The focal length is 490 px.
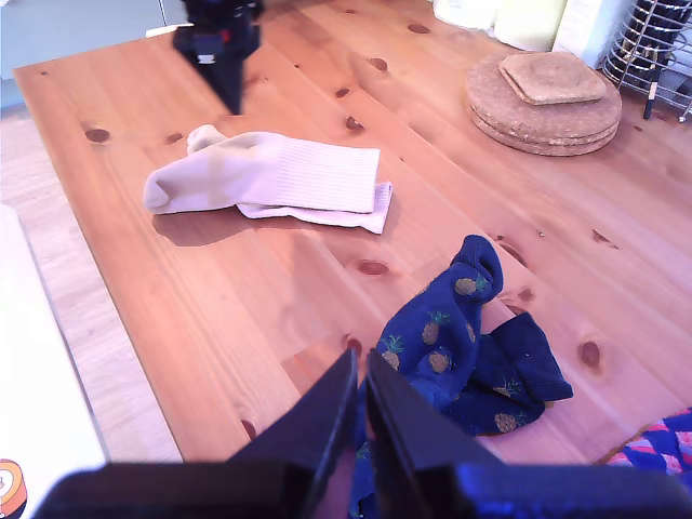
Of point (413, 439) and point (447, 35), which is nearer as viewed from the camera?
point (413, 439)

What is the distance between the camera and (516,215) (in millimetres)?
488

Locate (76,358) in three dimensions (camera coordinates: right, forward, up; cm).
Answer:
(-20.8, 37.0, -7.2)

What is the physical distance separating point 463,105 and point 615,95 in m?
0.17

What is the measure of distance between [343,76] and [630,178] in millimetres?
372

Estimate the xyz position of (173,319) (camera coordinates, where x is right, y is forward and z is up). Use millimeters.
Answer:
(-144, 394, -46)

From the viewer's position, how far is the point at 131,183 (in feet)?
1.64

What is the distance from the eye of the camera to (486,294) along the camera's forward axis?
1.191ft

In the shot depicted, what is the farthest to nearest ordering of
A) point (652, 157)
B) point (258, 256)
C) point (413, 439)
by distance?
point (652, 157)
point (258, 256)
point (413, 439)

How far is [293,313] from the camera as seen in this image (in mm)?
402

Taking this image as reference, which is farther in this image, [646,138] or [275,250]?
[646,138]

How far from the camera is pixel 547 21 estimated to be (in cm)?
68.2

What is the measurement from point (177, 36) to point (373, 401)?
1.036 feet

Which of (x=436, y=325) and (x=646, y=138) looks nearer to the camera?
(x=436, y=325)

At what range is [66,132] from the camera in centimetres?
55.2

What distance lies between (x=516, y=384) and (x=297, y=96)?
0.45 meters

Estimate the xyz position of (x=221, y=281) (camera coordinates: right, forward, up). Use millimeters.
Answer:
(-114, 421, -17)

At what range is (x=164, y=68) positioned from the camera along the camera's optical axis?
0.65 m

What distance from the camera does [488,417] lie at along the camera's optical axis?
335 millimetres

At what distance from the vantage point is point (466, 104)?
61.9cm

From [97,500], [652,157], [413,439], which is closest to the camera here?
[97,500]

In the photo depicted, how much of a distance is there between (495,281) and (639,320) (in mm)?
139
